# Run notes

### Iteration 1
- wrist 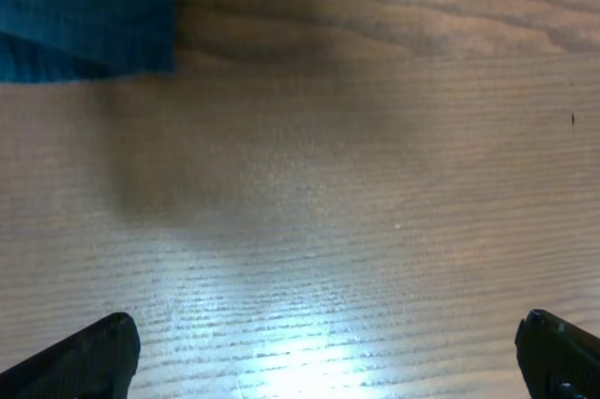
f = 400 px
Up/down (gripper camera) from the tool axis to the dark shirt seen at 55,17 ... Up.

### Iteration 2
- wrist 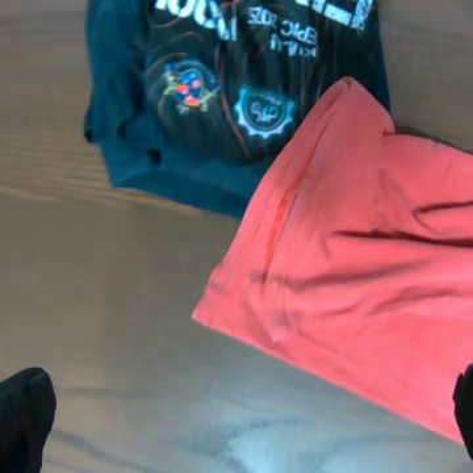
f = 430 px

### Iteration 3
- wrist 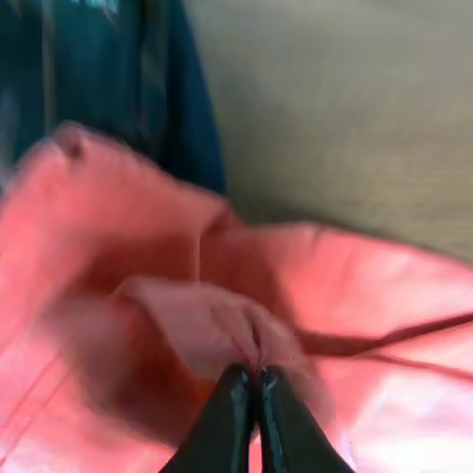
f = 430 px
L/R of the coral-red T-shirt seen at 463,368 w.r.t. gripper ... Right.

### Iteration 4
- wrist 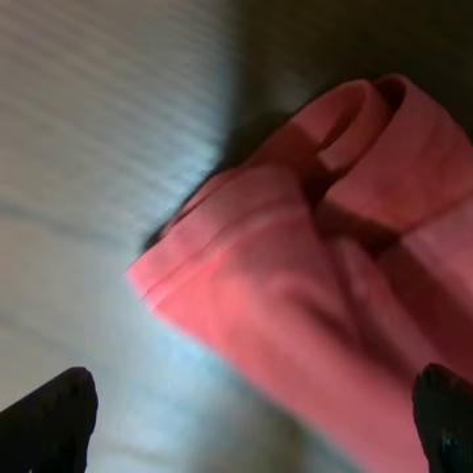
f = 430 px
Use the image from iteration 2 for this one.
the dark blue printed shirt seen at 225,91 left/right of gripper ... Left.
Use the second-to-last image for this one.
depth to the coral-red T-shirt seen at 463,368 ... 19 centimeters.
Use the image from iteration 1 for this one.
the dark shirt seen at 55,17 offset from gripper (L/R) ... Left: 10 centimeters.
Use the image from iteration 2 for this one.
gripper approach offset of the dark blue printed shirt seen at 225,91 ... 30 centimeters.
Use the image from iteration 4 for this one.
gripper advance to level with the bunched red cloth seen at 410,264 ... 4 centimeters.
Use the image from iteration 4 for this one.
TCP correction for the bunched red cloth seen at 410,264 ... Right: 5 centimeters, up: 1 centimeter.
